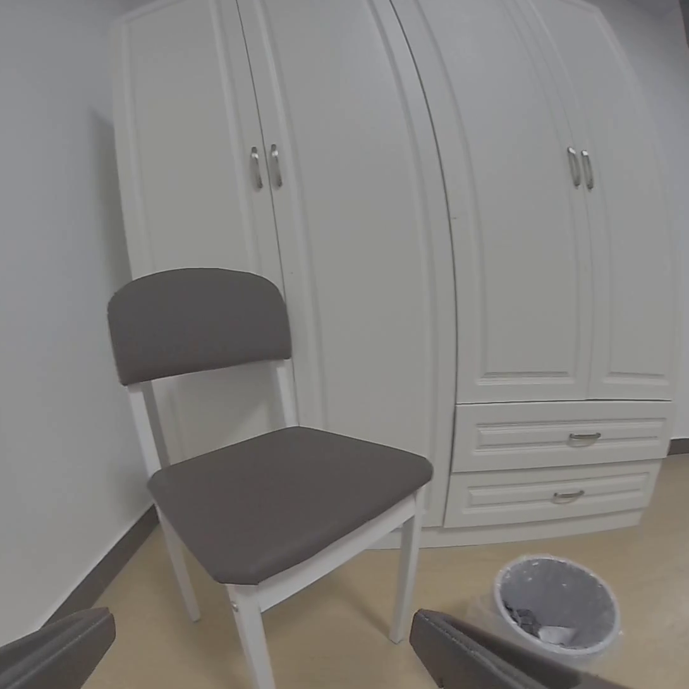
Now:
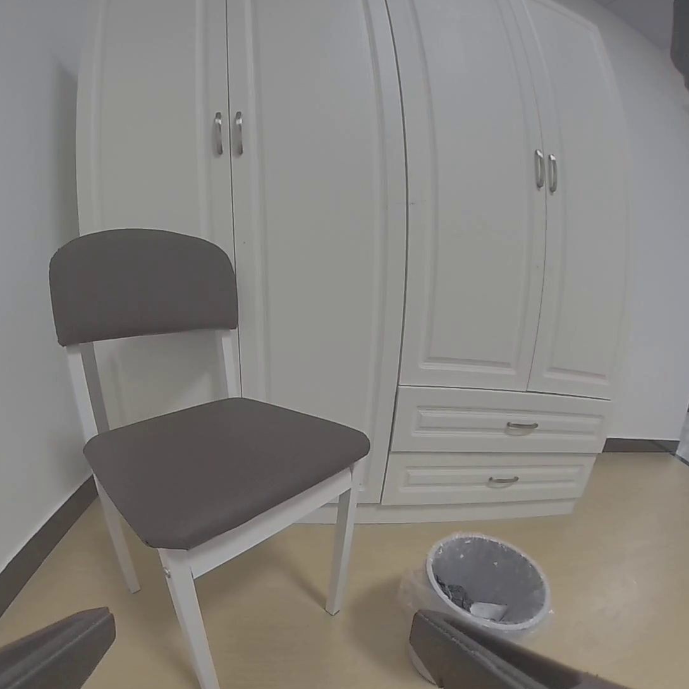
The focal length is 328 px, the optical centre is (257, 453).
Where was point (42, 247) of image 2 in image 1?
[94, 286]
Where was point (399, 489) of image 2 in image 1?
[461, 510]
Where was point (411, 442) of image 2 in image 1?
[473, 461]
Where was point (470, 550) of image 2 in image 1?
[538, 573]
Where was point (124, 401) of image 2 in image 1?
[183, 433]
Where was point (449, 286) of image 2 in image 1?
[499, 298]
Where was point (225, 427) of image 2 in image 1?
[286, 458]
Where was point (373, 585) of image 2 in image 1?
[438, 611]
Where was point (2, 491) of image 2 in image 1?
[67, 522]
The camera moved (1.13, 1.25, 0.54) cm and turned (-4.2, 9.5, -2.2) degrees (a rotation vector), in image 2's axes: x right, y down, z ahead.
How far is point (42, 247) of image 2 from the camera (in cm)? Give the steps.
Match in image 1: (94, 286)
Lens distortion: too large to triangulate
Depth by eye ≈ 79.9 cm
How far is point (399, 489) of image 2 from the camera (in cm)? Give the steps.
Match in image 1: (461, 510)
Lens distortion: too large to triangulate
Depth by eye ≈ 91.9 cm
